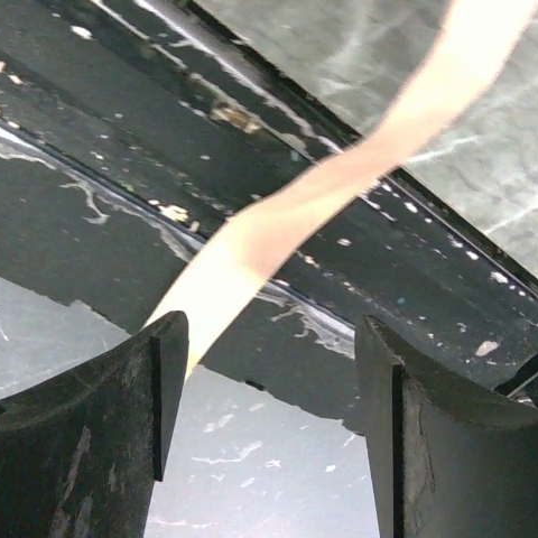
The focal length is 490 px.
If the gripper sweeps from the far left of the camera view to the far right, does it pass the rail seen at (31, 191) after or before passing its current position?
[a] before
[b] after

a

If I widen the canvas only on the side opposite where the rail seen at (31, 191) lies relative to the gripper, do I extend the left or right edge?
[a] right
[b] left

a

